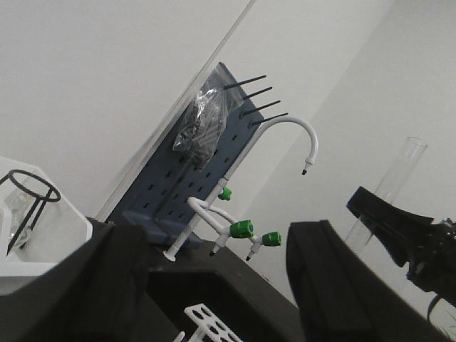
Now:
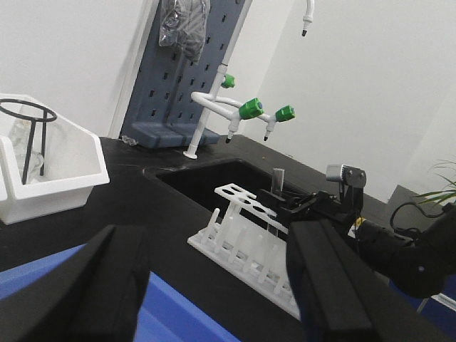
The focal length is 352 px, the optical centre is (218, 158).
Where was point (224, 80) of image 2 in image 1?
[221, 192]
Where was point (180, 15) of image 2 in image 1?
[198, 129]
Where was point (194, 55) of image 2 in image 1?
[201, 164]
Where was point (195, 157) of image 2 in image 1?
[173, 259]
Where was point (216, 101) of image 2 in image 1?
[209, 210]
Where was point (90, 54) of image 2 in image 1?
[108, 142]
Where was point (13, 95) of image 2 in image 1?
[24, 165]
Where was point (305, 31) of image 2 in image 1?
[305, 171]
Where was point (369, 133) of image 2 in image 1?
hidden
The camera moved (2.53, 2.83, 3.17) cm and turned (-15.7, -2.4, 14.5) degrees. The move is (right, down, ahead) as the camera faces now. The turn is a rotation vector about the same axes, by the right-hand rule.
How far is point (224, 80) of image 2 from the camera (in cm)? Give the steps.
Same point in image 1: (221, 192)
Lens distortion: small
With the camera's turn undone = (221, 192) rotated by (15.7, 2.4, -14.5) degrees = (232, 92)
Shift in y = 92 - 80 = 12 px
Pixels from centre = 92 - 158 = -66 px
Depth = (focal length * move down - pixels from centre * move ahead) / shift = (352 * 2.83 - (-66) * 3.17) / 12 = (996.16 - (-209.22)) / 12 = 1205.38 / 12 = 100.4 cm
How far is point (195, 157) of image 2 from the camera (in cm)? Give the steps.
Same point in image 1: (173, 259)
Lens distortion: small
With the camera's turn undone = (173, 259) rotated by (15.7, 2.4, -14.5) degrees = (203, 166)
Shift in y = 166 - 157 = 9 px, too small to triangulate
Depth by eye ~ 103.7 cm
